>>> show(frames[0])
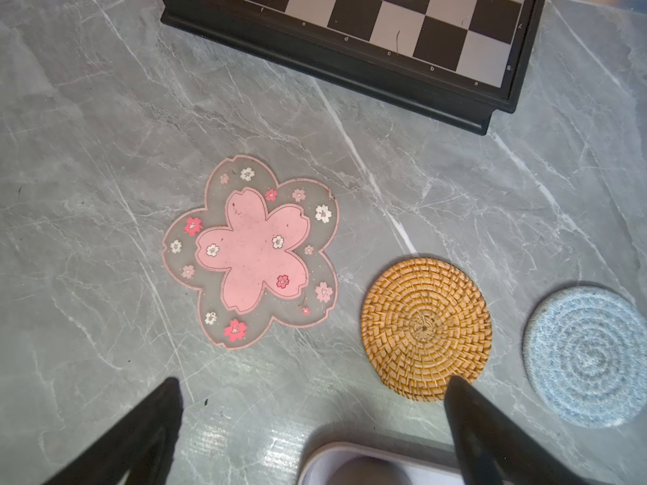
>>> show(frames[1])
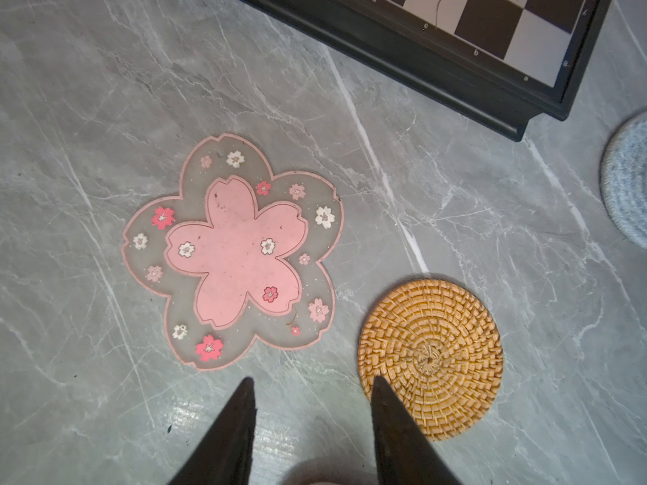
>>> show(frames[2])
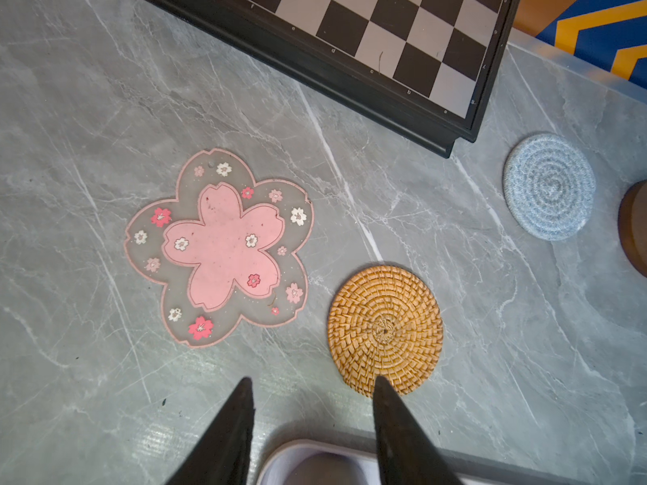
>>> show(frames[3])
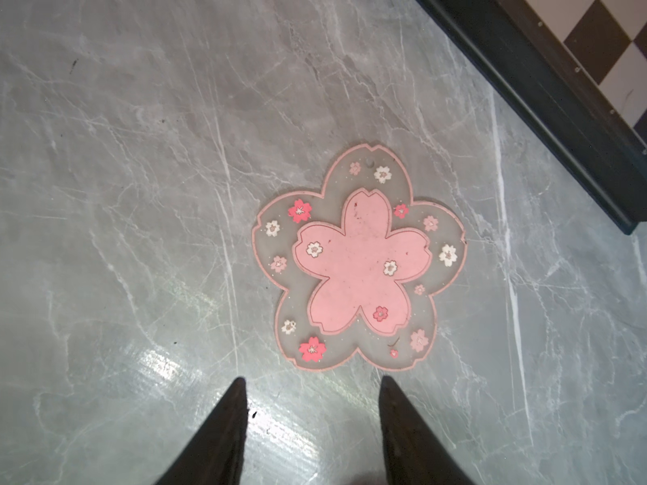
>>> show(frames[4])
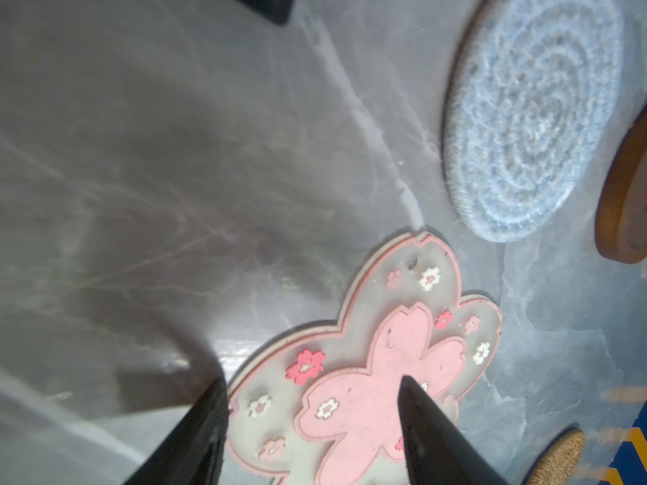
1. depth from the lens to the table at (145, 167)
about 2.6 inches
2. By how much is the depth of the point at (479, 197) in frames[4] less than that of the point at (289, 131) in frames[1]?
3.2 inches
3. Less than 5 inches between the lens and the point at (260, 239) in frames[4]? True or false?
true
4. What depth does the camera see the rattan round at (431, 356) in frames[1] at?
about 7.9 inches
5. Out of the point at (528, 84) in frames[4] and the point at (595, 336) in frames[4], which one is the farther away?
the point at (595, 336) in frames[4]
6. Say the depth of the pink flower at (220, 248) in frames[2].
about 9.0 inches
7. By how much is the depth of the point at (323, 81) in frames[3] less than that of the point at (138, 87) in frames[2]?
1.7 inches
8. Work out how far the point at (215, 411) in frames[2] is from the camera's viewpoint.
about 8.6 inches
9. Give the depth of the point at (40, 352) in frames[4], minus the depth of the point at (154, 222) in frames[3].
-4.1 inches
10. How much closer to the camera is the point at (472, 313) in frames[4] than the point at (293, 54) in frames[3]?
1.1 inches
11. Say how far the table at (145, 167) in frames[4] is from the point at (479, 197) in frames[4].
about 4.8 inches
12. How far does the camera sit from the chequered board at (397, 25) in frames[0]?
about 8.5 inches
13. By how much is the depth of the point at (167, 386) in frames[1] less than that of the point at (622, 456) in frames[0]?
1.6 inches
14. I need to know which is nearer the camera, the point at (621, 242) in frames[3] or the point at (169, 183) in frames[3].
the point at (169, 183) in frames[3]
